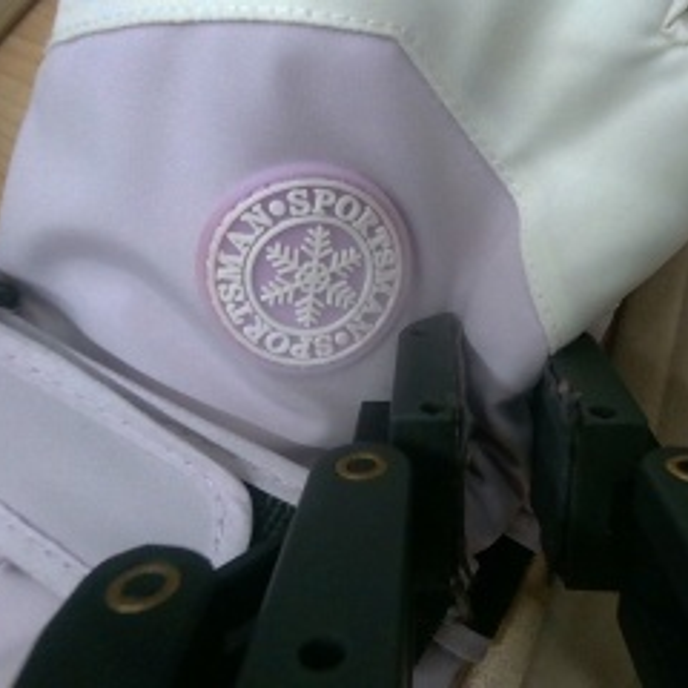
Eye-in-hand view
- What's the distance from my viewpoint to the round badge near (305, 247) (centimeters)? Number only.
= 8.7
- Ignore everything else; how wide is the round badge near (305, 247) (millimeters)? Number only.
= 28
